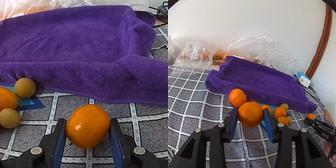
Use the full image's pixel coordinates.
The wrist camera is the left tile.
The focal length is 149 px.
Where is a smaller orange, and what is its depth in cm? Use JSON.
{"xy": [87, 126], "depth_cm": 9.9}
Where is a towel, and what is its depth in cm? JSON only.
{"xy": [73, 51], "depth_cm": 22.6}
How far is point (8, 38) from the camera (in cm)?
31.7
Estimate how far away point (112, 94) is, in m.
0.15
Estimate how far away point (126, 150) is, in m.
0.07
